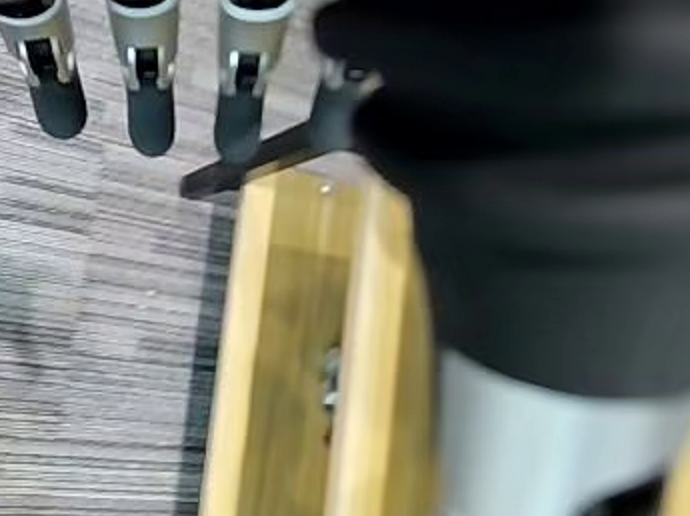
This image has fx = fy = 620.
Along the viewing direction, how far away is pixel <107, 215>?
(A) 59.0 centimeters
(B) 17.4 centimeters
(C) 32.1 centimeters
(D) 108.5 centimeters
(A) 59.0 centimeters
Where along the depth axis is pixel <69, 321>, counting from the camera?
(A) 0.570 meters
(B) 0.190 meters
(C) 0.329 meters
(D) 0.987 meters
(A) 0.570 meters
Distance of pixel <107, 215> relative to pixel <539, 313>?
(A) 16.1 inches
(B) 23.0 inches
(B) 23.0 inches
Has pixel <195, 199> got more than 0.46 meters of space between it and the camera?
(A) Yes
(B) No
(A) Yes
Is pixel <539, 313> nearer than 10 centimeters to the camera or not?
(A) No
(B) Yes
(B) Yes
